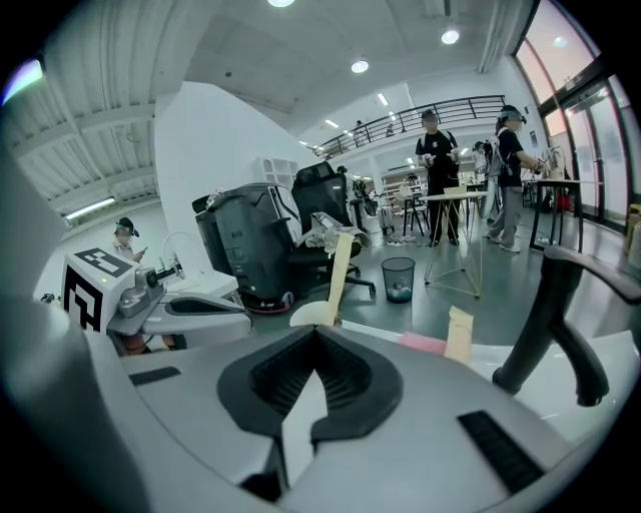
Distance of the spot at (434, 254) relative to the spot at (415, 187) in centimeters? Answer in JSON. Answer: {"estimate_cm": 387}
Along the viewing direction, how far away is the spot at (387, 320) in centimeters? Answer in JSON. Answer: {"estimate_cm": 84}
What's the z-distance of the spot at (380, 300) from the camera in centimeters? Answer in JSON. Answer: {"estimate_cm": 104}
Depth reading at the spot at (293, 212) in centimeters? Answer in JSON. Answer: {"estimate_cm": 135}
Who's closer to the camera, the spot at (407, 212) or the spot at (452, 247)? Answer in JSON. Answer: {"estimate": "spot at (452, 247)"}
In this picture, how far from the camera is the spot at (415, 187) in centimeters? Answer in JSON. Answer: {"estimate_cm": 414}
